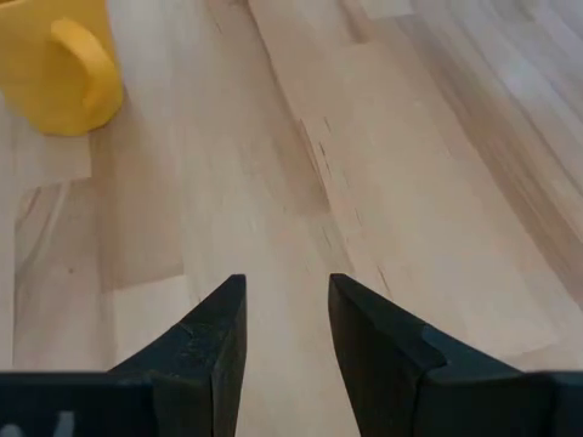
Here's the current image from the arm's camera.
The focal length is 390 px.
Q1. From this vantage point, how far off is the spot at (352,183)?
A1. 10.0 inches.

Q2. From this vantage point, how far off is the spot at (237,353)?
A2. 3.3 inches.

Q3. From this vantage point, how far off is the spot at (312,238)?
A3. 9.2 inches.

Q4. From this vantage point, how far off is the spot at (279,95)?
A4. 11.2 inches.

